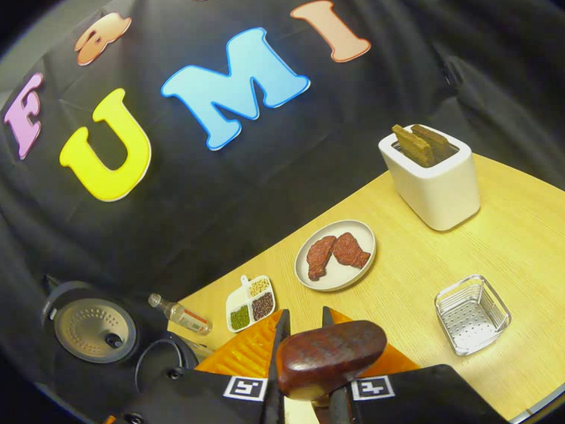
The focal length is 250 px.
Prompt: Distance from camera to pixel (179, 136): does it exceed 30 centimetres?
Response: Yes

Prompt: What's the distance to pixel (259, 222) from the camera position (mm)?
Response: About 739 millimetres.

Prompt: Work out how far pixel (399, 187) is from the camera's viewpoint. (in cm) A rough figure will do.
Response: Roughly 52 centimetres.

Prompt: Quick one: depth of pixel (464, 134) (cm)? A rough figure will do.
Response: 68 centimetres, roughly.

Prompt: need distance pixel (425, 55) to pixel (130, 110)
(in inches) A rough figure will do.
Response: 40 inches

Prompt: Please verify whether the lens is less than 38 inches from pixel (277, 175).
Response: Yes

